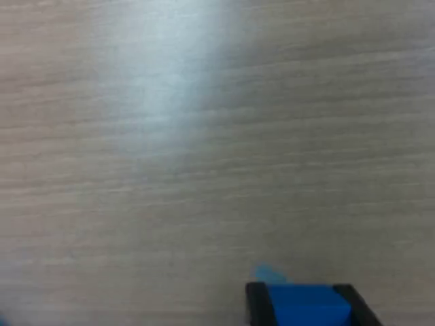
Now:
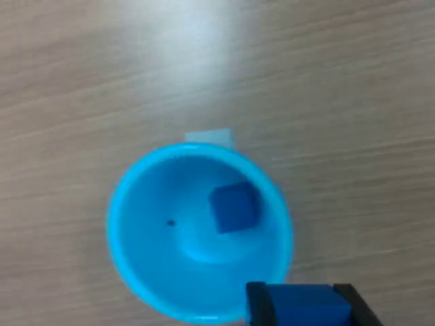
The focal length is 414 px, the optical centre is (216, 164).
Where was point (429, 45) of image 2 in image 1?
[241, 177]
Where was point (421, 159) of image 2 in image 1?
out of view
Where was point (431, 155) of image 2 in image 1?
out of view
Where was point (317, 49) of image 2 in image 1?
[89, 160]
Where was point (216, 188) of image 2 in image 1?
out of view
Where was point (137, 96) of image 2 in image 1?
out of view
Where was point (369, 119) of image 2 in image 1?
[153, 271]
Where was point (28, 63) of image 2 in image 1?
out of view
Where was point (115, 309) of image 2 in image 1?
out of view
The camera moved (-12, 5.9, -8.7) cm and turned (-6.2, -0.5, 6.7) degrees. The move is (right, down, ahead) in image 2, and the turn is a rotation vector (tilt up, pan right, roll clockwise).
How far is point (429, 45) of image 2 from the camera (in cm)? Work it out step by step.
Match in image 1: (241, 177)
Lens distortion: small
Corrected for the turn = (241, 177) rotated by (6.2, 0.5, -6.7) degrees = (243, 129)
Shift in x = 243 - 429 = -186 px
Pixels from centre = 243 - 216 = 27 px
Depth = (focal length * move right - pixels from centre * move ahead) / shift = (414 * (-12) - 27 * (-8.7)) / (-186) = (-4968 - (-234.9)) / (-186) = -4733.1 / (-186) = 25.4 cm
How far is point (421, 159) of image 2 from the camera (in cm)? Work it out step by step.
Match in image 1: out of view, so can't triangulate
Depth ≈ 27.0 cm
